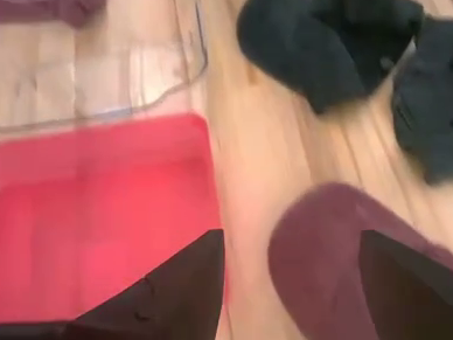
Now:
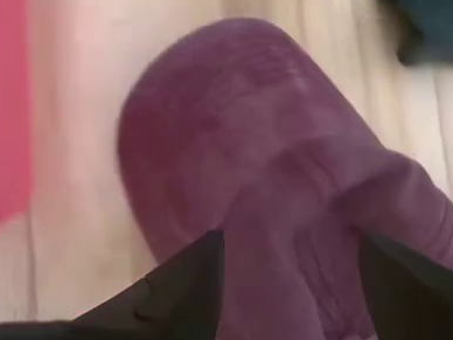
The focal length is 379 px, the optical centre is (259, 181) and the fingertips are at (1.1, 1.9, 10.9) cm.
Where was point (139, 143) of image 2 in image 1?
[280, 257]
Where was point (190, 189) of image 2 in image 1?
[312, 280]
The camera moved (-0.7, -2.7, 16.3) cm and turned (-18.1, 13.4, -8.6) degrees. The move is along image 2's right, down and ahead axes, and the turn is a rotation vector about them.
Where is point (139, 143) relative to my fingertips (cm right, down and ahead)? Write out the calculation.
Match in image 1: (280, 257)
Lens distortion: small
Corrected for the turn = (280, 257) rotated by (18.1, -13.4, 8.6) degrees = (188, 132)
Parallax in x = 188 - 139 = 49 px
Pixels from centre = 188 - 259 = -71 px
Depth = (focal length * move right - pixels from centre * move ahead) / parallax = (379 * (-0.7) - (-71) * 16.3) / 49 = (-265.3 - (-1157.3)) / 49 = 892 / 49 = 18.2 cm
Right of the camera = (x - centre x) * depth / focal length = (139 - 259) * 18.2 / 379 = -5.8 cm
Down from the camera = (y - centre y) * depth / focal length = (143 - 181) * 18.2 / 379 = -1.8 cm
From the fingertips = (right, down, depth) - fingertips = (-5.8, -1.8, 18.2) - (1.1, 1.9, 10.9) = (-6.9, -3.7, 7.3) cm
Would the fingertips close on that exact spot? no
